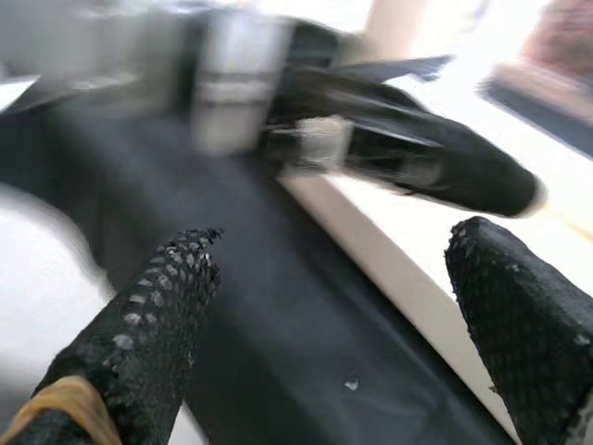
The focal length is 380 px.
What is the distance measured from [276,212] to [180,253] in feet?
0.562

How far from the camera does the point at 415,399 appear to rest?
0.178 metres

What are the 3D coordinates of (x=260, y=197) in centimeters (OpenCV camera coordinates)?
(-2.5, -1.5, 26.0)

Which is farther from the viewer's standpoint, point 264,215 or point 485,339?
point 264,215

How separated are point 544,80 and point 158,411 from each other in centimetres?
104.7

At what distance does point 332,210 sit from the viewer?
0.801ft

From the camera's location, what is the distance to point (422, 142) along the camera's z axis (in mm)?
100

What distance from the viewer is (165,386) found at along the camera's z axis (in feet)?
0.220

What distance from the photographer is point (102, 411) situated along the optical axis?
5.5 cm

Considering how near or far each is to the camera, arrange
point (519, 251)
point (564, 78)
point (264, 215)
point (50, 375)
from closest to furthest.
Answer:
point (50, 375) → point (519, 251) → point (264, 215) → point (564, 78)

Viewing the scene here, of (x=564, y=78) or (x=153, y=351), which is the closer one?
(x=153, y=351)

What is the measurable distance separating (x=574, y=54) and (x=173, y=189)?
1087mm

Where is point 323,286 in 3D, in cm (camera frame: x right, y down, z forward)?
(1.5, 3.9, 21.5)

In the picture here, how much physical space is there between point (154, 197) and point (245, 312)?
99mm

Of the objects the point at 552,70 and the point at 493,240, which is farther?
the point at 552,70

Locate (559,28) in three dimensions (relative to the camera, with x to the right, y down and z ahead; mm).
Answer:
(646, -467, 923)

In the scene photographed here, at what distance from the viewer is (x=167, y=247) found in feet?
0.272

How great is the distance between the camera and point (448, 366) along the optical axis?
0.652 feet

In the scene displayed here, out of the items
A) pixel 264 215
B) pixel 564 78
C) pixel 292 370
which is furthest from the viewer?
pixel 564 78

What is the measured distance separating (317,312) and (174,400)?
134 mm

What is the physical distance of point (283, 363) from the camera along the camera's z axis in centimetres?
17.5

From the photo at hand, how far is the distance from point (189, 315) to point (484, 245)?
6.6 centimetres

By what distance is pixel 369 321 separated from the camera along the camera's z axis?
0.205 m
